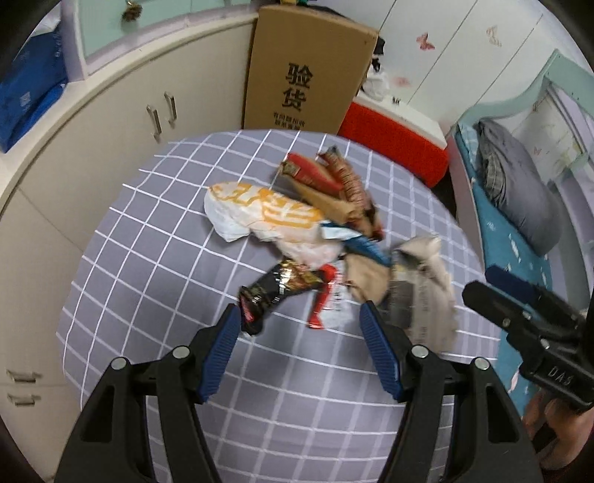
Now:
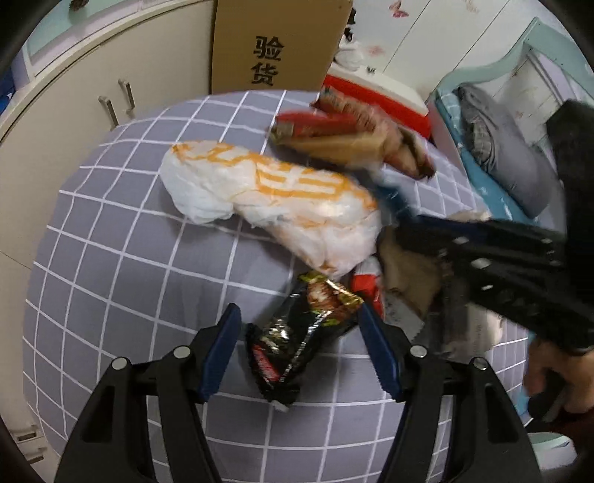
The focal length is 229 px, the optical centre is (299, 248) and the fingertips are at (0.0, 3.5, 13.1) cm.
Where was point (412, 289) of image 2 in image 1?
[367, 286]
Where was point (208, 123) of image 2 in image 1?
[238, 154]
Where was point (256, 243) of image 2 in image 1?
[263, 249]
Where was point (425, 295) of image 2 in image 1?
[376, 291]
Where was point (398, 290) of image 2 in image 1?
[355, 284]
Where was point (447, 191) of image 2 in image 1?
[421, 220]
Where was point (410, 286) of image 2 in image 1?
[366, 284]
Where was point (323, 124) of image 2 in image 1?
[318, 180]
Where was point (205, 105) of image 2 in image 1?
[237, 138]
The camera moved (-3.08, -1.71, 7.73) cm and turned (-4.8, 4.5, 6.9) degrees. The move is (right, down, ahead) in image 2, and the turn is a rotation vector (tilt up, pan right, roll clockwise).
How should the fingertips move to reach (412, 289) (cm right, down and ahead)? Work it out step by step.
Match in image 1: (367, 286)
Lens distortion: too large to triangulate
Depth by eye: about 14.4 cm
Right of the camera: about 7.9 cm
Down from the camera: about 2.9 cm
Offset = (right, down, depth) - fingertips = (7.9, 2.9, 14.4) - (0.0, 3.5, 13.1) = (7.9, -0.6, 1.3) cm
Between the fingers? no
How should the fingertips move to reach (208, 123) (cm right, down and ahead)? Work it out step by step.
Match in image 1: (238, 154)
Lens distortion: too large to triangulate
Depth by eye: about 17.2 cm
Right of the camera: about -8.2 cm
Down from the camera: about -11.3 cm
Offset = (right, down, depth) - fingertips = (-8.2, -11.3, 17.2) - (0.0, 3.5, 13.1) = (-8.2, -14.8, 4.1) cm
Between the fingers? no
